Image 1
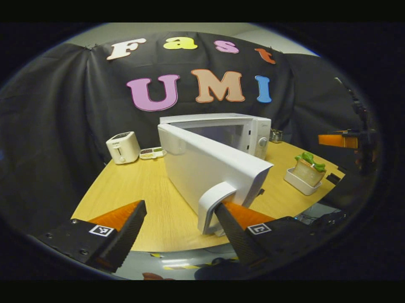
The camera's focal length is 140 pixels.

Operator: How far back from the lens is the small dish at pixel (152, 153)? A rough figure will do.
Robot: 677 mm
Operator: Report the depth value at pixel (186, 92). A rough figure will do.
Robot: 710 mm
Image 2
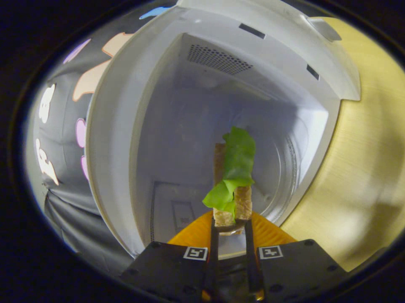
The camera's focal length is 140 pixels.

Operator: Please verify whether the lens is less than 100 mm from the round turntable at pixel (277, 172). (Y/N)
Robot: N
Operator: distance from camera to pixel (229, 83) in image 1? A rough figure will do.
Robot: 756 mm
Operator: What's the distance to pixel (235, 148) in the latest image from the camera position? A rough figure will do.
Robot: 121 mm
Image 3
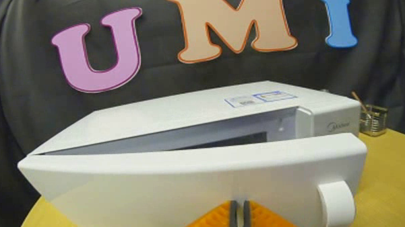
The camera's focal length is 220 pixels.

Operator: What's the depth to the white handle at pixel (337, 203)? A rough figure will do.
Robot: 115 mm
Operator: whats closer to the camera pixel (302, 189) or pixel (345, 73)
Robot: pixel (302, 189)
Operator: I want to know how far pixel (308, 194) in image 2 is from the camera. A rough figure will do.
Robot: 150 mm
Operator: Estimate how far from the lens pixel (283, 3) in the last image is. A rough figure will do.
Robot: 538 mm
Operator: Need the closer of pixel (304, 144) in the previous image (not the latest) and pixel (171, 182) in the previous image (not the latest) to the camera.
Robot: pixel (304, 144) in the previous image (not the latest)
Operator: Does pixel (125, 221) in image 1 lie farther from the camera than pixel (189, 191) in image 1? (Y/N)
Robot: N
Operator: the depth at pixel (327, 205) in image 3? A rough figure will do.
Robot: 116 mm
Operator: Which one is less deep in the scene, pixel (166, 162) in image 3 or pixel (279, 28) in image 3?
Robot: pixel (166, 162) in image 3
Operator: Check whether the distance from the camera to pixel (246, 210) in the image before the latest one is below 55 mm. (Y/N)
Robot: N
